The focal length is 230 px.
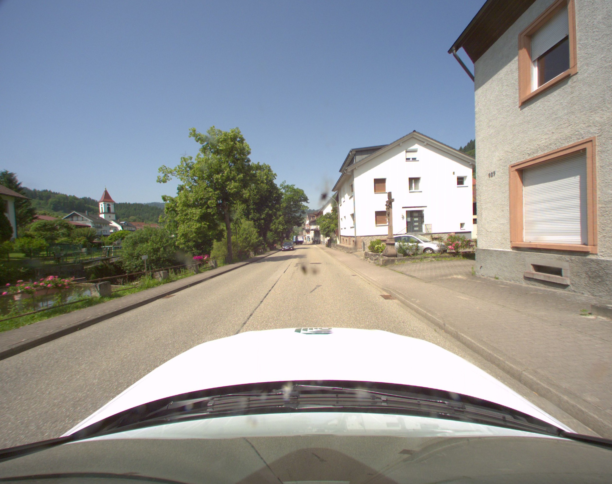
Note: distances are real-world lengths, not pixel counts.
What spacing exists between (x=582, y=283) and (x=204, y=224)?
16439 millimetres

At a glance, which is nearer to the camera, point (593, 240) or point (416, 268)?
point (593, 240)

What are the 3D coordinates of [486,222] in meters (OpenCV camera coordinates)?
(5.55, -0.58, 7.21)

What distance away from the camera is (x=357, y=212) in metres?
21.1

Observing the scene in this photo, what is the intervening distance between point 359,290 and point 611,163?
223 inches

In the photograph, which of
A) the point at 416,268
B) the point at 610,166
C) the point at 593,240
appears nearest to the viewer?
the point at 610,166

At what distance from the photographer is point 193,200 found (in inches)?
610

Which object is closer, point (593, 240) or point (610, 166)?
point (610, 166)

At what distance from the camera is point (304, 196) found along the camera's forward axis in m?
60.9

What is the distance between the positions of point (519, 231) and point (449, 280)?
7.31 ft

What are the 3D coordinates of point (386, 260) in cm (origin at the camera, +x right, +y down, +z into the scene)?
(404, 102, 1209)

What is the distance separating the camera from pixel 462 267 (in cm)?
934

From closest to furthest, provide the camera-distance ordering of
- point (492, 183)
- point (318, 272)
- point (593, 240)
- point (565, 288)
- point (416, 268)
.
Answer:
1. point (593, 240)
2. point (565, 288)
3. point (492, 183)
4. point (416, 268)
5. point (318, 272)

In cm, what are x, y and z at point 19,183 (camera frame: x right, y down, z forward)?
(-7040, -1371, 5552)

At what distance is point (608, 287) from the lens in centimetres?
429

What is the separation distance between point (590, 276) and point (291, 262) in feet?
46.6

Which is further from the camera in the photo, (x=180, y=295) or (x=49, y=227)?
(x=49, y=227)

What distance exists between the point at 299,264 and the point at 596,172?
42.4 feet

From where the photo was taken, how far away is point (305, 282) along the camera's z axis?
858 cm

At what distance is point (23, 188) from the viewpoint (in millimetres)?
56002

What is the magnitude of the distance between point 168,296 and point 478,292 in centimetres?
878

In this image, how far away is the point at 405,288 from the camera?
6.37m

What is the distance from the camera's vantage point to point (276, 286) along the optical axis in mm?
7960
